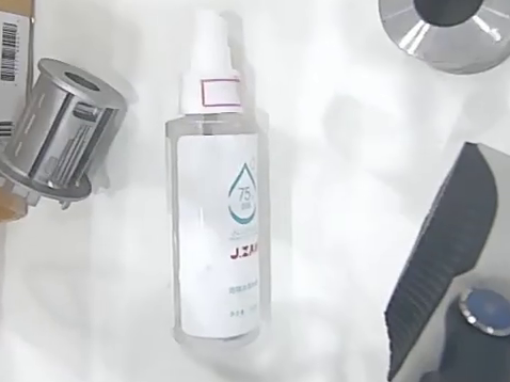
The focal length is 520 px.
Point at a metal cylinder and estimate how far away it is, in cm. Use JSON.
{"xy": [451, 0], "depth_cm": 15.4}
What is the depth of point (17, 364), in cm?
34.9
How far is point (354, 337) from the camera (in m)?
0.222
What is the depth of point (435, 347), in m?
0.070
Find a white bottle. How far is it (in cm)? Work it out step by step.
Pixel: (213, 141)
Opposite edges: (207, 10), (222, 341)
Span in the image = √((222 - 207)² + (341 - 10)²) = 331 px
Physical span ≈ 13.8 cm
Distance from the camera = focal length × physical span / span in the image = 520 × 13.8 / 331 = 21.7 cm
